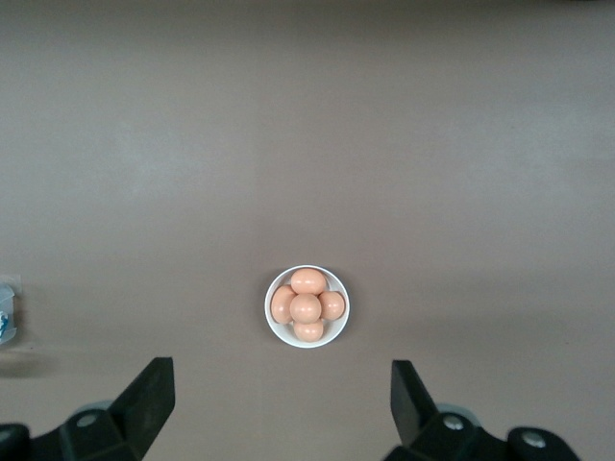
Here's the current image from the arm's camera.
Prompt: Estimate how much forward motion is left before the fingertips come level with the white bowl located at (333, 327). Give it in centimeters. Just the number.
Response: 36.0

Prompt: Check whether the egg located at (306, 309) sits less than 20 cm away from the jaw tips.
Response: nope

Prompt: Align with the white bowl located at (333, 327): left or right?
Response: right

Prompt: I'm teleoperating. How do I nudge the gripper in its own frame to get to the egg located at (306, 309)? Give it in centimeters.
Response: 0.9 right, 8.5 down, 33.4 forward

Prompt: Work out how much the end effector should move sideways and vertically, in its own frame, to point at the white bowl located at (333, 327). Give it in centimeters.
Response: 4.9 right, 12.0 down

